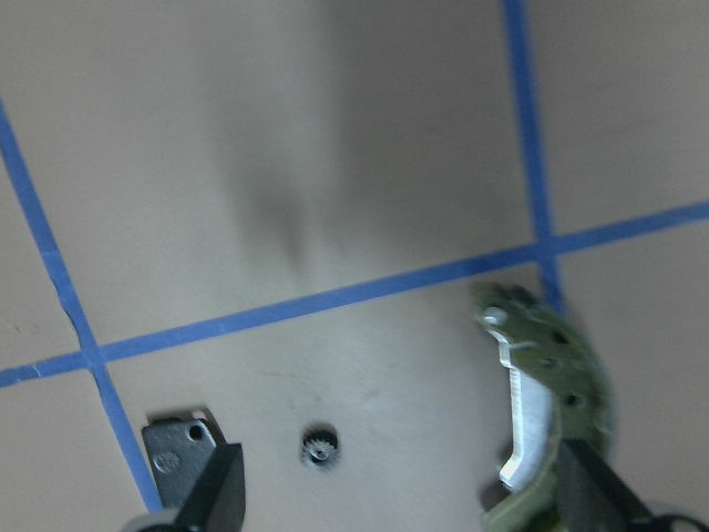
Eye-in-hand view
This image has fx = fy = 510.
In this image, is the surface at (203, 262) over 30 centimeters away from the camera?
No.
In this image, is the surface at (235, 403) over 14 centimeters away from the camera?
Yes.
In this image, is the surface at (63, 144) over 20 centimeters away from the camera?
Yes.
In this image, is the surface at (687, 95) over 30 centimeters away from the camera?
No.
